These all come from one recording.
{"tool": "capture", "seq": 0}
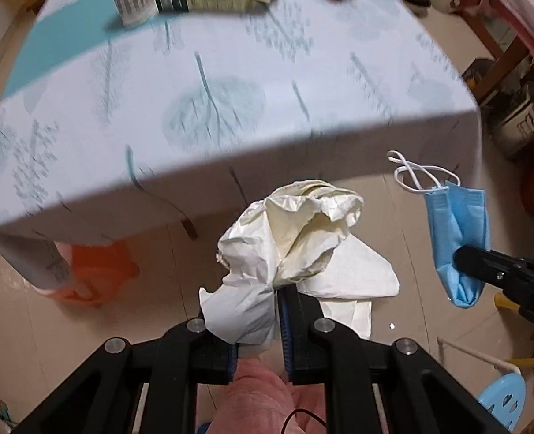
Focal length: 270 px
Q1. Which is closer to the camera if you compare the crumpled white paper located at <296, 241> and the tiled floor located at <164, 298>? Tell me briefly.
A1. The crumpled white paper is the nearer one.

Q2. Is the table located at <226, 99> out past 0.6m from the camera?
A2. No

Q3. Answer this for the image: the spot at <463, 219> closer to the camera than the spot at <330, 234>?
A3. No

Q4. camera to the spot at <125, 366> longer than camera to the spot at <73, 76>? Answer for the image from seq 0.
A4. No

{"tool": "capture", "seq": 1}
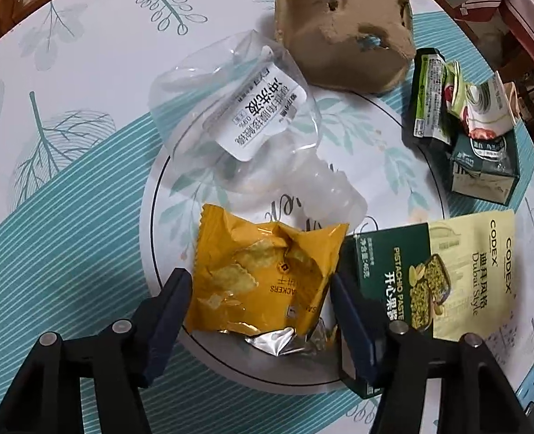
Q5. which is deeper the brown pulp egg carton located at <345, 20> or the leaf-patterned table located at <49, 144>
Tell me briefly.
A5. The leaf-patterned table is further away.

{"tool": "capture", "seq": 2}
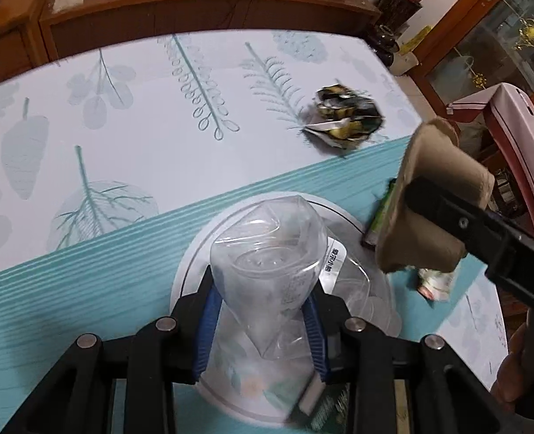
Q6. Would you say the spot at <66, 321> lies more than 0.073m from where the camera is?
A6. Yes

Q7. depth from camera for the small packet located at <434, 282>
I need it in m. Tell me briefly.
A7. The small packet located at <434, 282> sits about 0.244m away.

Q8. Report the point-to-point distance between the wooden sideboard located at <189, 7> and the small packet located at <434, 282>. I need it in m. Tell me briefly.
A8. It comes to 1.279m.

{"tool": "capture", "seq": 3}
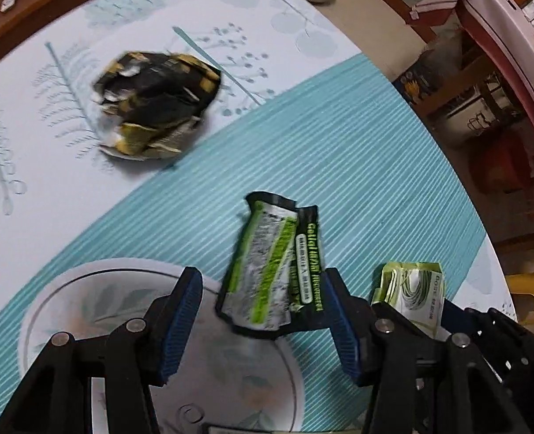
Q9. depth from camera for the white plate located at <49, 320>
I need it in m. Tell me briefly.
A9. That's 0.123m.

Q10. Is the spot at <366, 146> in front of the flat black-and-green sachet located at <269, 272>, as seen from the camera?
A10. No

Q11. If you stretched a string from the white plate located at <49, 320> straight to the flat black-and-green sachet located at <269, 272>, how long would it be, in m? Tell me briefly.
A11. Approximately 0.149m.

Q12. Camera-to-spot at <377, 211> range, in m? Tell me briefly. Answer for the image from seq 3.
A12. The depth is 0.200m.

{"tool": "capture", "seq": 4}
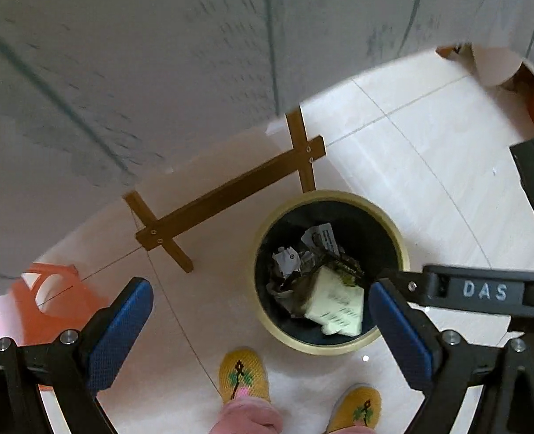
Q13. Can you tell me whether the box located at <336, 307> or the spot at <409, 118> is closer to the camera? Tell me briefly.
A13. Should be the box located at <336, 307>.

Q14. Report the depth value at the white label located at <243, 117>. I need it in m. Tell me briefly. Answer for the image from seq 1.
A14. Roughly 0.114m from the viewpoint.

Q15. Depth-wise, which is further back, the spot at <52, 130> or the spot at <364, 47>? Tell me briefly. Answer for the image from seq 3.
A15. That's the spot at <364, 47>.

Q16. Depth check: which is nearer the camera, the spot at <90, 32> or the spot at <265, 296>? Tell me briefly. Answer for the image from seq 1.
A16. Looks like the spot at <265, 296>.

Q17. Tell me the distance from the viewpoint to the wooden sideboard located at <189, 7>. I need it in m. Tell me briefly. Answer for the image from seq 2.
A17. About 0.891m.

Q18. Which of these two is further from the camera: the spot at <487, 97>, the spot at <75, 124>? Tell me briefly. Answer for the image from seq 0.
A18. The spot at <487, 97>, it's more distant.

